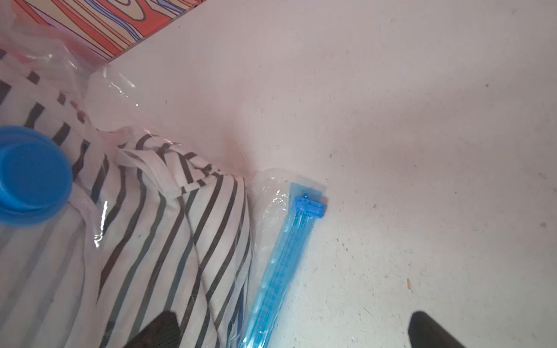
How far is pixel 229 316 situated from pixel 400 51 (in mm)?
297

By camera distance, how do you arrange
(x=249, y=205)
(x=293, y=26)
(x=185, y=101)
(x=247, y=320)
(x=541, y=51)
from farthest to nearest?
(x=185, y=101) > (x=293, y=26) > (x=249, y=205) > (x=247, y=320) > (x=541, y=51)

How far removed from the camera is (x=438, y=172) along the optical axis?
0.632 ft

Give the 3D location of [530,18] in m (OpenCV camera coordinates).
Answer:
(0.199, -0.114, 0.188)

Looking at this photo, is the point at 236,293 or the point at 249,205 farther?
the point at 249,205

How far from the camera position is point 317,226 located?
0.24 metres

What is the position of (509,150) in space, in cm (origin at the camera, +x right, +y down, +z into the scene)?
(16.9, -1.6, 17.2)

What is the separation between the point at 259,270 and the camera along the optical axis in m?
0.26

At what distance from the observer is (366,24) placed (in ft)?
0.88

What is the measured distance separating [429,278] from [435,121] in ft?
0.39

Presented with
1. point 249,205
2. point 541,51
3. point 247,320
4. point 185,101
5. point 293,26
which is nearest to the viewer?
point 541,51

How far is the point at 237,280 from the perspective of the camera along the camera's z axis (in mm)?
255

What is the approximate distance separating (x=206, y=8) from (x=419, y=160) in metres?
0.44

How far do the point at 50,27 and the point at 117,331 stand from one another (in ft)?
2.18

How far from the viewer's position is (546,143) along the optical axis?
0.16 m

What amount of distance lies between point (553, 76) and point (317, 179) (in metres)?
0.19

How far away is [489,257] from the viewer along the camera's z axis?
162mm

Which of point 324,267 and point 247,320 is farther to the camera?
point 247,320

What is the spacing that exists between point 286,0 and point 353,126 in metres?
0.21

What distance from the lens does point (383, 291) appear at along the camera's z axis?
192 millimetres

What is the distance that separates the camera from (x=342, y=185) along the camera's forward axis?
0.23 m

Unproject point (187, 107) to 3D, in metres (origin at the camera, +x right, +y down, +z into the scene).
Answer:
(-0.142, -0.097, 0.408)

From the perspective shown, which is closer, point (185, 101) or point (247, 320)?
point (247, 320)
